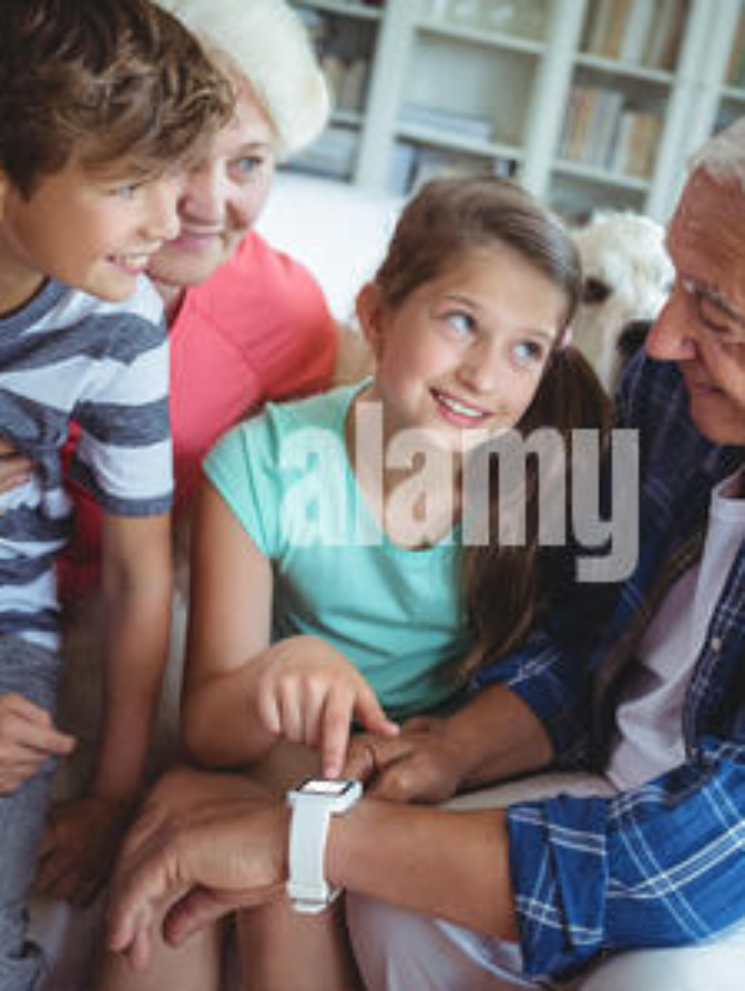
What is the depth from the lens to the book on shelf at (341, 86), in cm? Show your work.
Edge pixels: (343, 58), (343, 110)
Physical size across the view ≈ 16.9 cm
Apparent size = 110 − 58 = 52 px
Focal length ≈ 1230 px
Depth = focal length × physical size ÷ apparent size = 1230 × 16.9 ÷ 52 = 399.8 cm
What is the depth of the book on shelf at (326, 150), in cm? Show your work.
Edge pixels: (285, 163), (354, 163)
Physical size across the view ≈ 22.6 cm
Apparent size = 354 − 285 = 69 px
Depth = focal length × physical size ÷ apparent size = 1230 × 22.6 ÷ 69 = 402.9 cm
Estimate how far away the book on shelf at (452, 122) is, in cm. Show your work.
Edge pixels: (400, 112), (493, 132)
Physical size across the view ≈ 30.8 cm
Apparent size = √((493 − 400)² + (132 − 112)²) = 95 px
Depth = focal length × physical size ÷ apparent size = 1230 × 30.8 ÷ 95 = 398.8 cm
